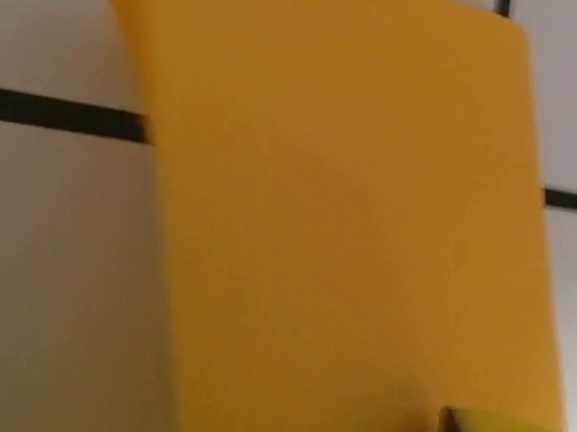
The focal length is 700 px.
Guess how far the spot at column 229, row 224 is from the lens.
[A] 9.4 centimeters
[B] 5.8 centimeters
A

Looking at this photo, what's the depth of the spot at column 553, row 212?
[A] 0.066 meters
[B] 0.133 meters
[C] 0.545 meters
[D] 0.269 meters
B

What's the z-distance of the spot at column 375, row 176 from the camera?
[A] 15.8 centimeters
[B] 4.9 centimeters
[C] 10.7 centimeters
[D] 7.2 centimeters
C

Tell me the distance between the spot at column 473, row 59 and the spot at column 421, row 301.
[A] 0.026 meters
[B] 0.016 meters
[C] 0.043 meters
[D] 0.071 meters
C

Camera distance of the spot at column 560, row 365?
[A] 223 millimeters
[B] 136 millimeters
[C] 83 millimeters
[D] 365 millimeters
B

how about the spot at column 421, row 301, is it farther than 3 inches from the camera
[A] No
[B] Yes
B

